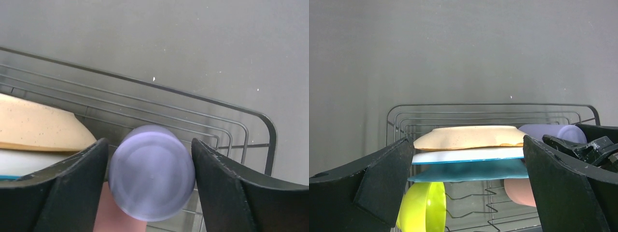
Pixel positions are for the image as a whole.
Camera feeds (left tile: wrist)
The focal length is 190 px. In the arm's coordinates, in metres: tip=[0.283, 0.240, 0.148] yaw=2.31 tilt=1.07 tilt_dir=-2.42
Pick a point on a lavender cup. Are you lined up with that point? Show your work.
Lavender cup: pixel (152, 179)
Going straight down, the gripper lands at: (149, 143)
Gap right in the image ≈ 0.001 m
Gap up in the image ≈ -0.025 m
Image right, in the arm's axes = (cos(yaw), sin(yaw)) = (cos(2.31), sin(2.31)) = (-0.674, 0.739)
Image up, in the arm's axes = (-sin(yaw), cos(yaw)) = (-0.739, -0.674)
Move = gap right · image right + gap up · image up = 0.001 · (-0.674, 0.739) + (-0.025) · (-0.739, -0.674) = (0.018, 0.018) m
Target = tip + move = (0.283, 0.240) + (0.018, 0.018) = (0.301, 0.258) m
Length of the move = √(0.018² + 0.018²) = 0.025 m
Lined up (within 0.02 m)? 0.025 ≥ 0.02, so no
